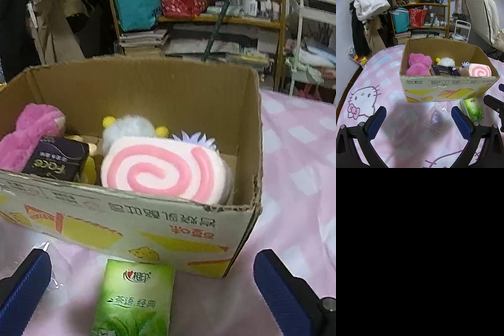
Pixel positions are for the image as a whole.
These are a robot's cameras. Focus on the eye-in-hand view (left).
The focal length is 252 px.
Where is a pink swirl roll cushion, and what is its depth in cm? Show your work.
Position in the image: (158, 175)
Edge pixels: (104, 158), (231, 178)
Apparent size = √((231 - 104)² + (178 - 158)²) = 129 px
True size ≈ 8.0 cm
Distance from the camera = focal length × true size / apparent size = 252 × 8.0 / 129 = 15.6 cm
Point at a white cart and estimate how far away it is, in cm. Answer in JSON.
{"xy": [321, 45], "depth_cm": 69.6}
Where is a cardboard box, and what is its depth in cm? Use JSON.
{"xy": [137, 228], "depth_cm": 14.8}
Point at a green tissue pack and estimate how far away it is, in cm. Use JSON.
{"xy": [134, 313], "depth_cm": 15.6}
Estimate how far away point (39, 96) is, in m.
0.270
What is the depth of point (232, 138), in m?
0.249
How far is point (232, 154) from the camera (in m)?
0.266
